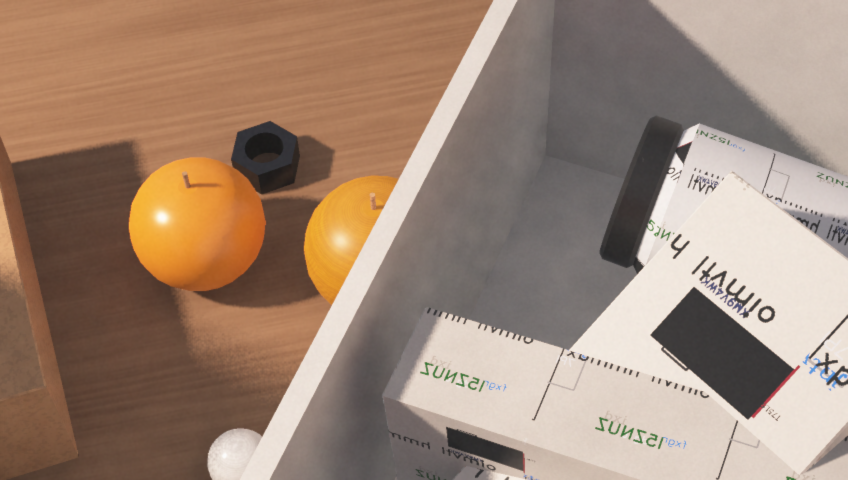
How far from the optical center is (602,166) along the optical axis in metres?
0.786

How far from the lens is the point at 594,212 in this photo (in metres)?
0.774

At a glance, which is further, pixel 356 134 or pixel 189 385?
pixel 356 134

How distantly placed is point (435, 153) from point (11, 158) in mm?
319

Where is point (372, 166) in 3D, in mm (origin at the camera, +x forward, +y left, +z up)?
(800, 27, 39)

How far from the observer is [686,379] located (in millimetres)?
541

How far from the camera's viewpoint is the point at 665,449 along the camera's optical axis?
20.65 inches

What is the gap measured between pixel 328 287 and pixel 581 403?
0.202 metres

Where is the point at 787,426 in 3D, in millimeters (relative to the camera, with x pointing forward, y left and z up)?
(522, -127, -65)

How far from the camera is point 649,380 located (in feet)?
1.777

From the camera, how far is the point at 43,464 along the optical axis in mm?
697

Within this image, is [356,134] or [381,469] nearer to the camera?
[381,469]

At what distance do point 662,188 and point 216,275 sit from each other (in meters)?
0.234

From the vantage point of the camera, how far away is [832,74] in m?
0.670

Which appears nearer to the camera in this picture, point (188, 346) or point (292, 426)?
point (292, 426)

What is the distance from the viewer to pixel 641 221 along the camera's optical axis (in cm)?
60.4

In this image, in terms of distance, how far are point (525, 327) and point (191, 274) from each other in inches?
6.47
